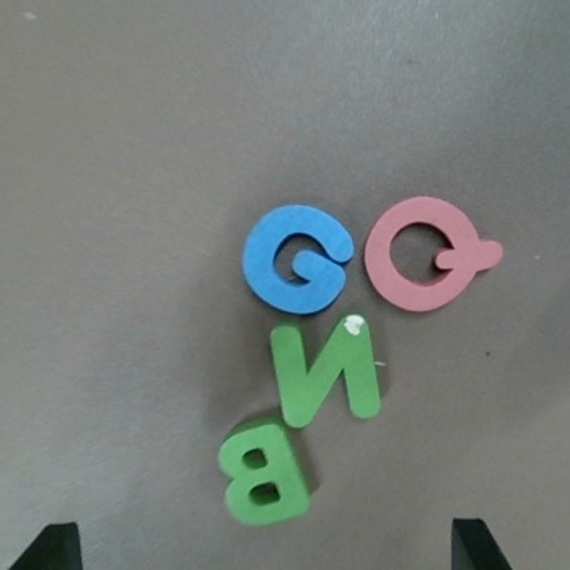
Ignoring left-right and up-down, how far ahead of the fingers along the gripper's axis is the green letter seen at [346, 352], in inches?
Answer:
1 inch.
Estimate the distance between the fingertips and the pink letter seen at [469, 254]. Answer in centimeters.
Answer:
9 centimeters.
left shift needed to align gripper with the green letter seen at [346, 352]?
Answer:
No.
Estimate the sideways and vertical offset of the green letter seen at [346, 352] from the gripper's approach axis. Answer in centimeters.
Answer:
Right by 2 centimeters; up by 4 centimeters.
